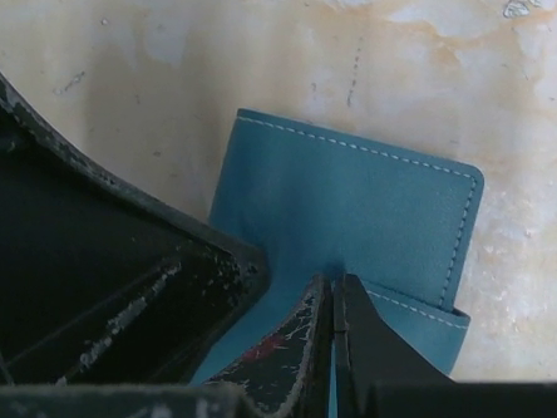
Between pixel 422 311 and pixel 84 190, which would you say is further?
pixel 422 311

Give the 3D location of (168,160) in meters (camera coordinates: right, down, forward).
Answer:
(-0.033, -0.015, 0.174)

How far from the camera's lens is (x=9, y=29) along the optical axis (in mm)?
178

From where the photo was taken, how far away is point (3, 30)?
0.585 feet

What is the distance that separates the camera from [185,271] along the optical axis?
12.7cm

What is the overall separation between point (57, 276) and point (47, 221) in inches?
0.40

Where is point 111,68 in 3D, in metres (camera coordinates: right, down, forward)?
(-0.051, -0.043, 0.175)

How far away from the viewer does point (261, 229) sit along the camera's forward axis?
6.30 inches

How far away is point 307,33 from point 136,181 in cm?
7.0

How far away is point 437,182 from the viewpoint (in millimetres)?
148

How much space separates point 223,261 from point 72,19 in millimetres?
95

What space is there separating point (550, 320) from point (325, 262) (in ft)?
0.249

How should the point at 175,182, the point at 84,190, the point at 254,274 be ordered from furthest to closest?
1. the point at 175,182
2. the point at 254,274
3. the point at 84,190

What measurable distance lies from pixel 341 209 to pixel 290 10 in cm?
6.5

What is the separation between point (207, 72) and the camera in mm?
172

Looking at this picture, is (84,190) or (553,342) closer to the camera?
(84,190)

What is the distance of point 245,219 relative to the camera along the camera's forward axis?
16.1 cm

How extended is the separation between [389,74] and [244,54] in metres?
0.046

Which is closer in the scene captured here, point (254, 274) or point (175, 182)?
point (254, 274)

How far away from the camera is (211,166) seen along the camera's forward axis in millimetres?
173

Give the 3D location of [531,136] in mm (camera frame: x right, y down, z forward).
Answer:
(80, -23, 162)

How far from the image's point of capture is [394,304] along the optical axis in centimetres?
15.1

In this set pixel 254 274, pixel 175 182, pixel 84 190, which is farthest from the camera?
pixel 175 182
